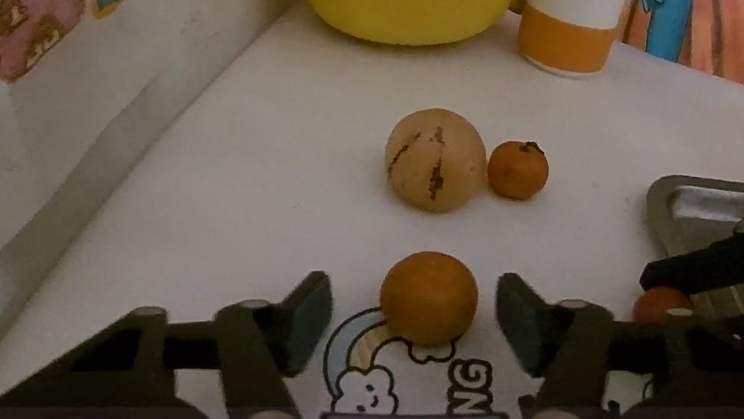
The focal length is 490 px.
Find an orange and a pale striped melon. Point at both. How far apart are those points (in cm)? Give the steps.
Orange: pixel (428, 298), depth ≈ 14.7 cm
Pale striped melon: pixel (435, 160), depth ≈ 19.9 cm
Offset across the image ≈ 4.4 cm
Depth offset = 19.9 − 14.7 = 5.2 cm
Total distance = √(offset across the image² + depth offset²) = √(4.4² + 5.2²) = 6.8 cm
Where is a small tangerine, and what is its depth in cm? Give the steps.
Position in the image: (518, 169)
Opposite edges: (518, 141), (518, 201)
Size in pixels = 201 − 141 = 60 px
Real size ≈ 2.8 cm
Depth = focal length × real size ÷ size in pixels = 490 × 2.8 ÷ 60 = 22.9 cm
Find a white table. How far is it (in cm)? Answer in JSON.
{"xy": [213, 169], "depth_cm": 21.6}
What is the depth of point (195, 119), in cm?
24.6
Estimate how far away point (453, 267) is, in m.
0.155
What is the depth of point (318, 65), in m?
0.318
